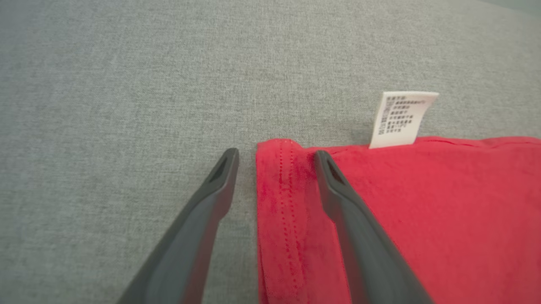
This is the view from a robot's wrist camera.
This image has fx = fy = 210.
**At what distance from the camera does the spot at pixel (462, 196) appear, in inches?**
4.5 in

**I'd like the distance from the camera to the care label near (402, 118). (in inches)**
4.1 in

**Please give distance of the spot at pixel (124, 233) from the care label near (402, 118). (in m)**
0.147 m

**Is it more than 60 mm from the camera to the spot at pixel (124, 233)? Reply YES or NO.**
YES

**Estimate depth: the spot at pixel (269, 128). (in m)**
0.120 m

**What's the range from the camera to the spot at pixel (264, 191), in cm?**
10.5 cm

